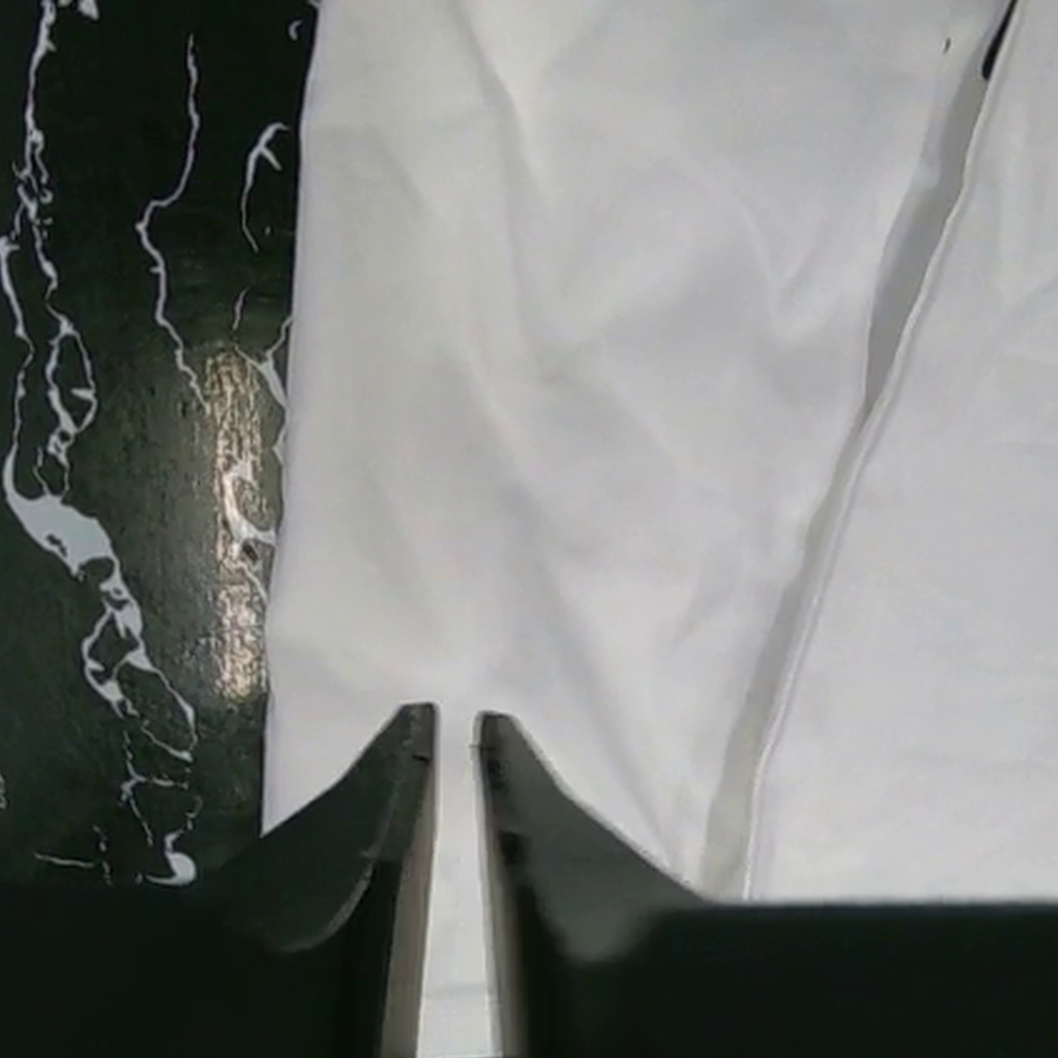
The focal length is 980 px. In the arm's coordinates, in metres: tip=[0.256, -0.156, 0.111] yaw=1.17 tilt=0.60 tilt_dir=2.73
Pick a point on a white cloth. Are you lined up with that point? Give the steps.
White cloth: pixel (599, 223)
Going straight down, the gripper lands at: (454, 582)
Offset right in the image ≈ 0.032 m
Offset up in the image ≈ 0.085 m
Image right, in the arm's axes = (cos(yaw), sin(yaw)) = (cos(1.17), sin(1.17)) = (0.390, 0.921)
Image up, in the arm's axes = (-sin(yaw), cos(yaw)) = (-0.921, 0.390)
Move = offset right · image right + offset up · image up = 0.032 · (0.390, 0.921) + 0.085 · (-0.921, 0.390) = (-0.066, 0.063) m
New position = tip + move = (0.256, -0.156) + (-0.066, 0.063) = (0.190, -0.093) m
Length of the move = √((-0.066)² + 0.063²) = 0.091 m
Lined up (within 0.02 m)? 0.091 ≥ 0.02, so no
